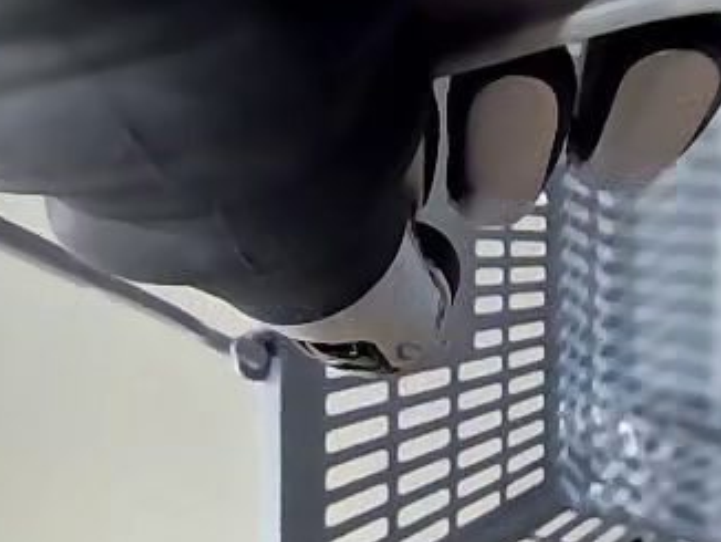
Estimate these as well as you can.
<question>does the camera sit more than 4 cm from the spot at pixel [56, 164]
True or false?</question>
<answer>True</answer>
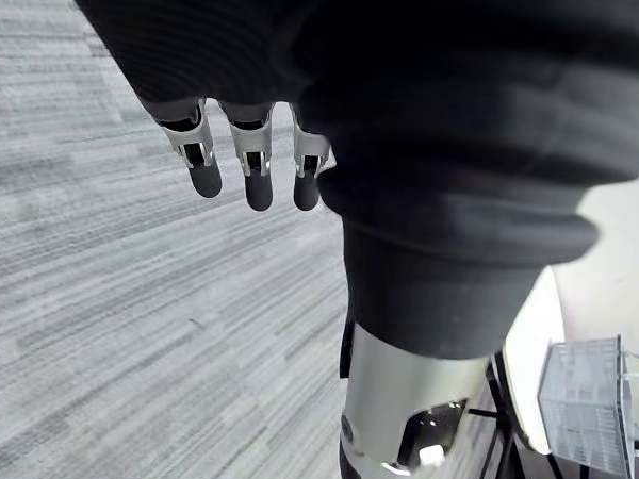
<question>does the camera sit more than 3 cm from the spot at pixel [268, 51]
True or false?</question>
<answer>True</answer>
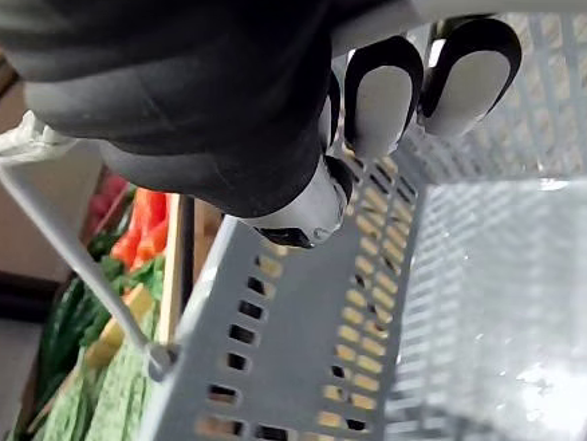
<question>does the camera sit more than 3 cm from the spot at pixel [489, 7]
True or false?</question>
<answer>True</answer>
